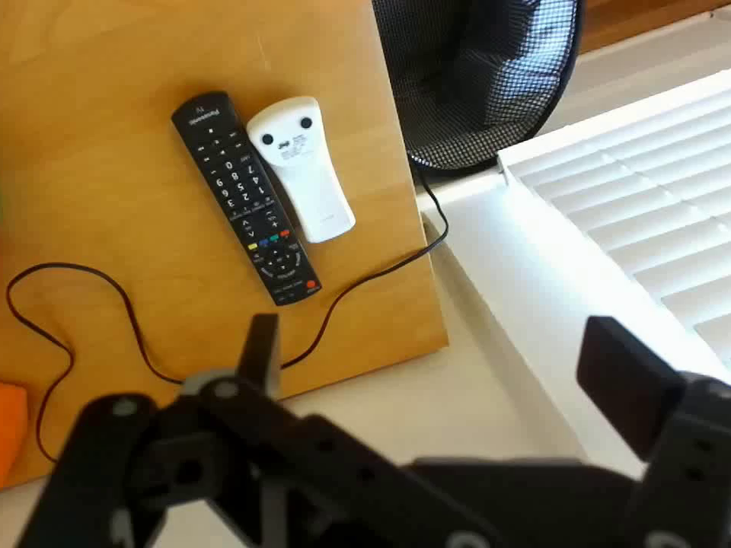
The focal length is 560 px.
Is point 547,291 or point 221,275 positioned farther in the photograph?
point 547,291

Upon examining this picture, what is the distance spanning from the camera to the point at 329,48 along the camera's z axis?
45.3 cm

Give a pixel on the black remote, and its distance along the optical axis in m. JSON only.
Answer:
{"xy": [248, 200], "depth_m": 0.480}

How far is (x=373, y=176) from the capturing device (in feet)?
1.708

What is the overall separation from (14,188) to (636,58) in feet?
4.402

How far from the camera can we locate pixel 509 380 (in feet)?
1.978

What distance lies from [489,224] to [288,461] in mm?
721

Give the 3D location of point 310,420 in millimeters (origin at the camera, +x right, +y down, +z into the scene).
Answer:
(-10, 25, 96)

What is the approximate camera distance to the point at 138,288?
534 mm

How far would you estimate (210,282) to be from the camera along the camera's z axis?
547 mm

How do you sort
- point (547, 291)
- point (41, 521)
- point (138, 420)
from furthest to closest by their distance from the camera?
point (547, 291)
point (138, 420)
point (41, 521)

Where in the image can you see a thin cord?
(60,265)

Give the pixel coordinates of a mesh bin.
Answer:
(471, 126)

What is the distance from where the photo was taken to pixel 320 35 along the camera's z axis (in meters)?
0.446

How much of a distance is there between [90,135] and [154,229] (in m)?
0.098

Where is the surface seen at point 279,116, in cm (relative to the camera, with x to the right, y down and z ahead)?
(-6.8, -12.4, 43.6)

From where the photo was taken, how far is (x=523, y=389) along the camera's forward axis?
0.580m

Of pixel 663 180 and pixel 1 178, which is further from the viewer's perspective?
pixel 663 180

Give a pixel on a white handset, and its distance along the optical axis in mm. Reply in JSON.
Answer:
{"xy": [305, 174], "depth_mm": 477}

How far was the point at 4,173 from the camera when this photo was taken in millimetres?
451

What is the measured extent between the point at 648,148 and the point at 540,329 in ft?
1.085
